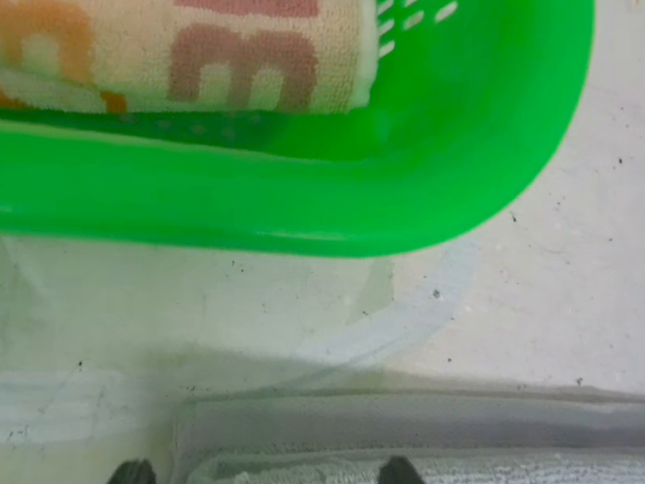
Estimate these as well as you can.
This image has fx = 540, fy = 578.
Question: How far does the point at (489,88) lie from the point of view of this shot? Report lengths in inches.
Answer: Roughly 4.8 in from the viewpoint.

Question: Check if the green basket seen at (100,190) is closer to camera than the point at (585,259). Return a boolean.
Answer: true

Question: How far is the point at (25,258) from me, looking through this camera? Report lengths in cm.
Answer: The camera is 15.8 cm from the point at (25,258).

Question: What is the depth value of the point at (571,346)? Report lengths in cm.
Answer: Depth: 23.9 cm.

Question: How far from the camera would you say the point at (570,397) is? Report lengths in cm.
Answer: The point at (570,397) sits about 23.5 cm away.

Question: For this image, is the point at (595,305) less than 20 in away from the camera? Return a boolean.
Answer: true

